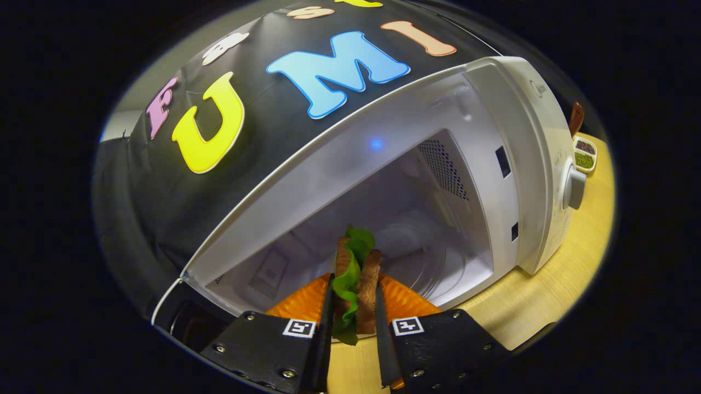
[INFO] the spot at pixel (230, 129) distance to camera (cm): 34.1
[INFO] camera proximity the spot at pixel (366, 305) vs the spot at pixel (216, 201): spot at pixel (366, 305)
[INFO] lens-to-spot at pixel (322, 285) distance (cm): 11.1
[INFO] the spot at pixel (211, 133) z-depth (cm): 33.6
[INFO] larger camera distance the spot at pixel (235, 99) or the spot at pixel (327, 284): spot at pixel (235, 99)
